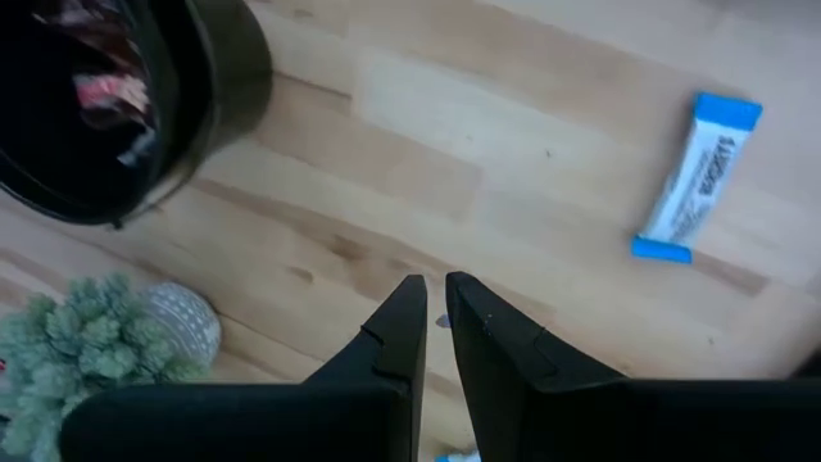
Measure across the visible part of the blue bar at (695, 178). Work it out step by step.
Physical size ≈ 9.2 cm
Edge pixels: (661, 259), (730, 97)
Apparent size = √((730 − 661)² + (259 − 97)²) = 176 px
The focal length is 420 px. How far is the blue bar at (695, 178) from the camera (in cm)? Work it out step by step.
Distance = focal length × physical size ÷ apparent size = 420 × 9.2 ÷ 176 = 22.0 cm
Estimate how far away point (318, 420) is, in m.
0.036
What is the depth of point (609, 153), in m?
0.243
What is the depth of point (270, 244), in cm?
33.8
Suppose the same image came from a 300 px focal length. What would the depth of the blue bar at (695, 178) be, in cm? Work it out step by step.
Distance = focal length × physical size ÷ apparent size = 300 × 9.2 ÷ 176 = 15.7 cm
